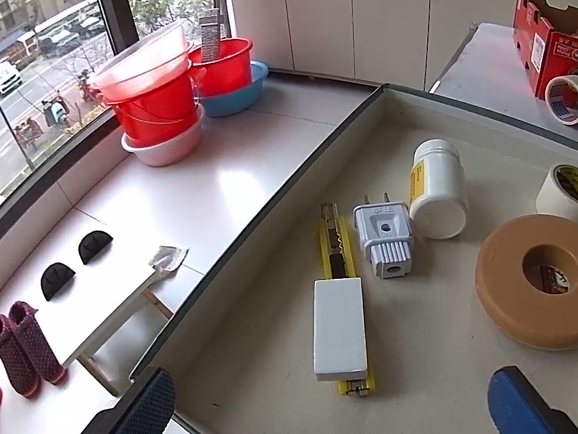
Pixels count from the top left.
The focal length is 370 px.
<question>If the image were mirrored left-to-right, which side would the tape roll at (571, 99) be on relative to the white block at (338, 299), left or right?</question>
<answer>left</answer>
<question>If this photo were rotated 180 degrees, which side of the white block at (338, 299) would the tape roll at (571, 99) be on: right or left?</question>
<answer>left</answer>
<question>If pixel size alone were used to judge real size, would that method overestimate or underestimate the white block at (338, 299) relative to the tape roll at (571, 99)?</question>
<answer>overestimate</answer>
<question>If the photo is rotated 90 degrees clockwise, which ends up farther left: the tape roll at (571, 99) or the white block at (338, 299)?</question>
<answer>the white block</answer>
